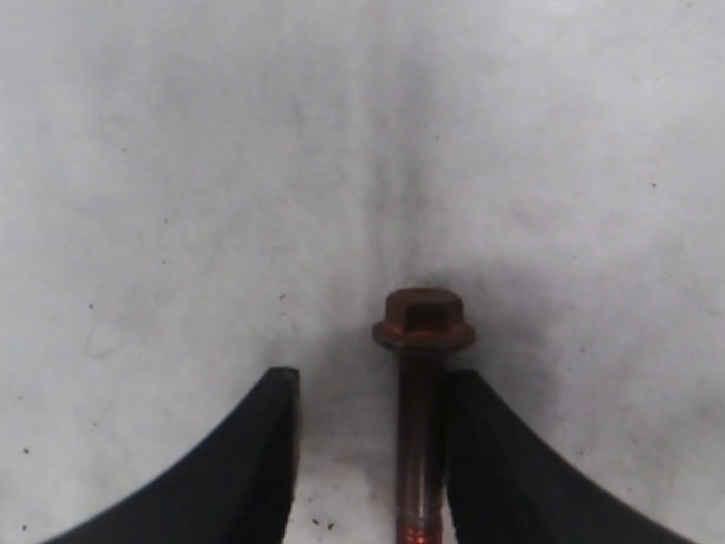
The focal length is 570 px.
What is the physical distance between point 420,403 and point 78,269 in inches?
3.25

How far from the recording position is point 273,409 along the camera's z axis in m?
0.096

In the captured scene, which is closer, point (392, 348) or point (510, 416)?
point (510, 416)

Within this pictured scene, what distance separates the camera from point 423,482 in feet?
0.399

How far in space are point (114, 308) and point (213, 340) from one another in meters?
0.024

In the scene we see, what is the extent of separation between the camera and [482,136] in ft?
0.400

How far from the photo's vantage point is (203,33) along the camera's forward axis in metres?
0.124

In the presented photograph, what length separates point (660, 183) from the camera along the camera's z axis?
0.121m

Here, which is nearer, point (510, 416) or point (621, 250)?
point (510, 416)

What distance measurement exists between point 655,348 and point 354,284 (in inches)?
2.60

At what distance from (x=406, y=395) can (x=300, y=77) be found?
7.2 cm

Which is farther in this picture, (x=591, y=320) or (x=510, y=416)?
(x=591, y=320)

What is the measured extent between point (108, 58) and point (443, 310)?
0.300 feet

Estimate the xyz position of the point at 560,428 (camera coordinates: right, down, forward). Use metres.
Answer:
(0.043, 0.034, 0.129)

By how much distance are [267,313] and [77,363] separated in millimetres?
46

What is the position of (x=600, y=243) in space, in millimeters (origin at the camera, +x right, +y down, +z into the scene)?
(51, -6, 123)

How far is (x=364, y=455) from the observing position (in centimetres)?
13.3

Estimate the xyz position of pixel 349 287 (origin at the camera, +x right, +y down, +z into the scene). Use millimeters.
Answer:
(-3, 3, 128)

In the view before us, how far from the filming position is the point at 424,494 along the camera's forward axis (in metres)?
0.122

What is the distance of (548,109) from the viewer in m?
0.120

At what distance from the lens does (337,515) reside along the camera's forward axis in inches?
5.30
